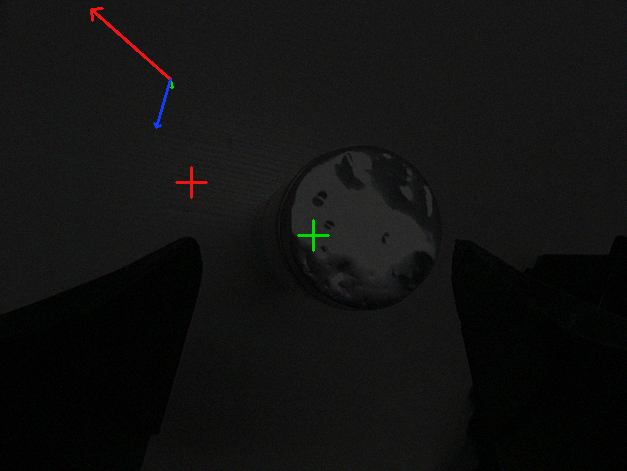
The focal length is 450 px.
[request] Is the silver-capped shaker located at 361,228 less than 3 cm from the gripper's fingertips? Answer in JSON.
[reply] {"result": true}
